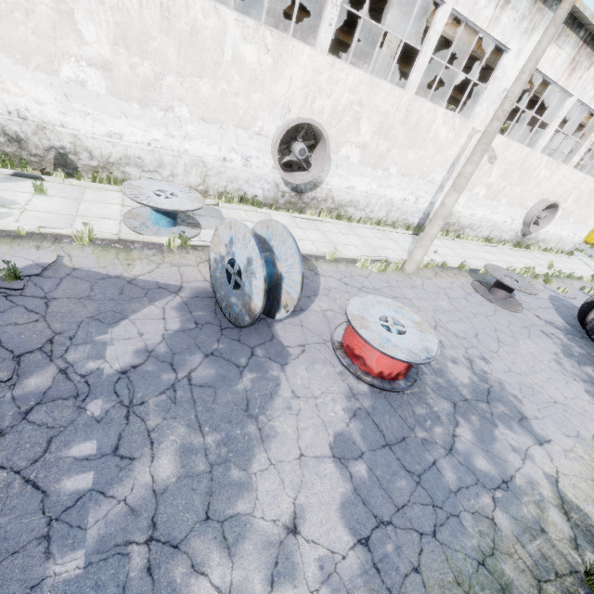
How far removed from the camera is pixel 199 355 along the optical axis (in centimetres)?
523

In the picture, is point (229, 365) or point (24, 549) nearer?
point (24, 549)

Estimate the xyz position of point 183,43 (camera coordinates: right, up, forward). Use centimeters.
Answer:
(-319, 712, 834)

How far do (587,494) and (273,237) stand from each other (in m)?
7.47

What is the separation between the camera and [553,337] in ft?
34.4

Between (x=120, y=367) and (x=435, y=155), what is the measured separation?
15.2 metres

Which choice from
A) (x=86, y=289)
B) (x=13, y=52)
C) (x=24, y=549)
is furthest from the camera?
(x=13, y=52)

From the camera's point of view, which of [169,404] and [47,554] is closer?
[47,554]

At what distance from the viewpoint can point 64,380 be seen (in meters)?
4.19

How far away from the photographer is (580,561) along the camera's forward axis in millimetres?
4328

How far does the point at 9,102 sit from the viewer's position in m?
7.82

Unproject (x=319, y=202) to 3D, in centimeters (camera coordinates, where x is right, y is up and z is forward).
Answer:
(101, 418, 1316)

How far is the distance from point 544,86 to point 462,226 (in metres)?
9.13

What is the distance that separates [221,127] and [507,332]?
38.1 ft

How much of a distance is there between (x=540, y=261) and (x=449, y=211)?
15.1 m

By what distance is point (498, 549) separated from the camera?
4.12 metres

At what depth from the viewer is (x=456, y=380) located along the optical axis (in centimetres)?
685

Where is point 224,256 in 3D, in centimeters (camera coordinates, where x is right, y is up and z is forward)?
(-144, 80, 587)

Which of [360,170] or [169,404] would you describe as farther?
[360,170]

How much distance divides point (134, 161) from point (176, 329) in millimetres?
7151

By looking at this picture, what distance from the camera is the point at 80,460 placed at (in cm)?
350

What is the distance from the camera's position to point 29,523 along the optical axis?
2963 mm

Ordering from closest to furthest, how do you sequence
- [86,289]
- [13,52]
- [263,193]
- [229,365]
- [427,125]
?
[229,365]
[86,289]
[13,52]
[263,193]
[427,125]
